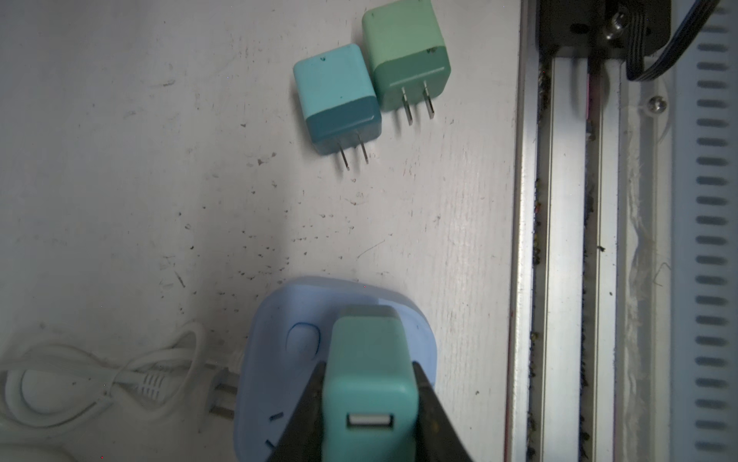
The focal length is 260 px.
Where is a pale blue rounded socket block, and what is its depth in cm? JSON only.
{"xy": [331, 76], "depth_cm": 14.1}
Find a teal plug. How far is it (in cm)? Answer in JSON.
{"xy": [370, 385], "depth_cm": 6.6}
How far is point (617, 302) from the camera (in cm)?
15.5
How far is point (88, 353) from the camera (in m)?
0.165
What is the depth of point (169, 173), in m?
0.169
